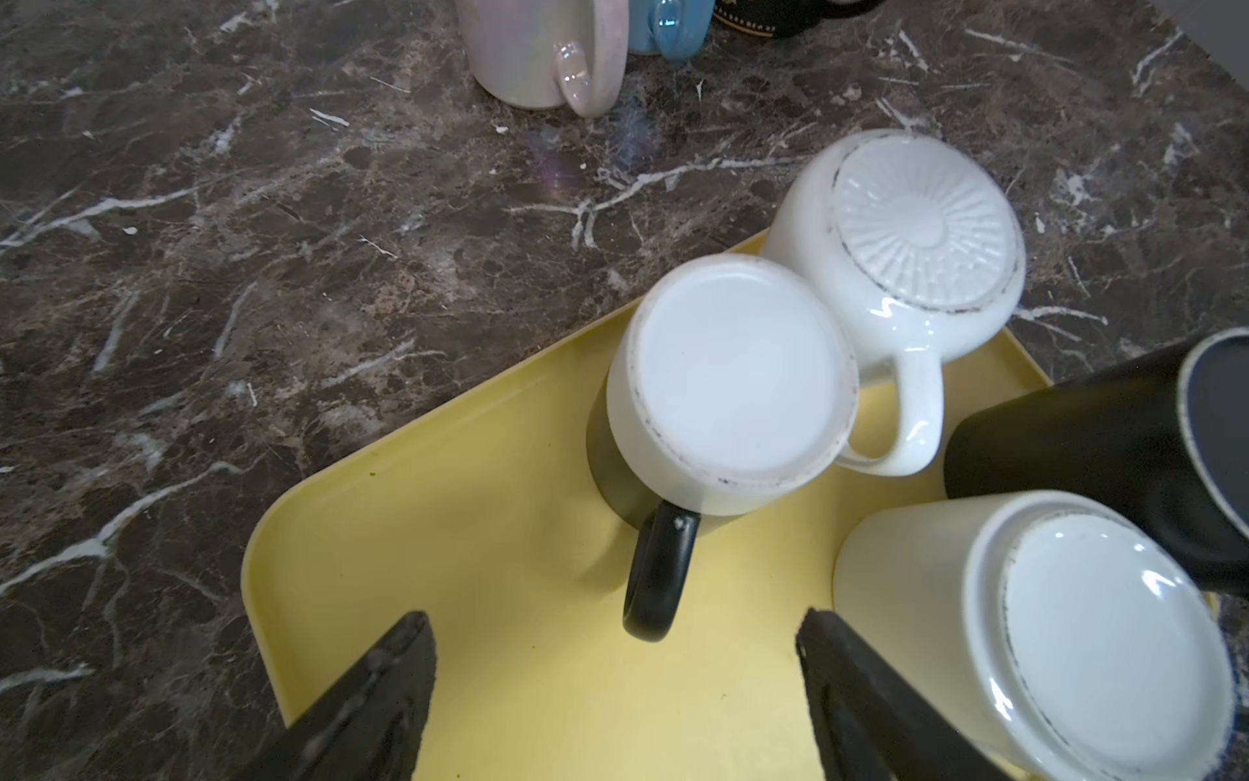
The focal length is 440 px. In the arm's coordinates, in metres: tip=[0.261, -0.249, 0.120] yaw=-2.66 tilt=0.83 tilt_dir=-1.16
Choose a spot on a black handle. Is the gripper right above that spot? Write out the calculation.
Black handle: pixel (659, 581)
Spot straight below the gripper: (598, 603)
Gap right in the picture ≈ 0.018 m
Gap up in the picture ≈ 0.011 m
Picture right, in the arm's axes = (cos(yaw), sin(yaw)) = (cos(-2.66), sin(-2.66)) = (-0.886, -0.463)
Picture up, in the arm's axes = (-sin(yaw), cos(yaw)) = (0.463, -0.886)
Move = gap right × picture right + gap up × picture up = 0.018 × (-0.886, -0.463) + 0.011 × (0.463, -0.886) = (-0.011, -0.018) m
New position = tip + move = (0.261, -0.249) + (-0.011, -0.018) = (0.250, -0.267) m
Distance to move = √((-0.011)² + (-0.018)²) = 0.021 m
Lined up (within 0.02 m)? 0.021 ≥ 0.02, so no
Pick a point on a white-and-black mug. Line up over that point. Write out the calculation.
White-and-black mug: pixel (734, 386)
Spot straight below the gripper: (598, 603)
Gap right in the picture ≈ 0.034 m
Gap up in the picture ≈ 0.059 m
Picture right, in the arm's axes = (cos(yaw), sin(yaw)) = (cos(-2.66), sin(-2.66)) = (-0.886, -0.463)
Picture up, in the arm's axes = (-sin(yaw), cos(yaw)) = (0.463, -0.886)
Move = gap right × picture right + gap up × picture up = 0.034 × (-0.886, -0.463) + 0.059 × (0.463, -0.886) = (-0.003, -0.068) m
New position = tip + move = (0.261, -0.249) + (-0.003, -0.068) = (0.258, -0.317) m
Distance to move = √((-0.003)² + (-0.068)²) = 0.068 m
Lined up to begin with (within 0.02 m)? 0.068 ≥ 0.02, so no
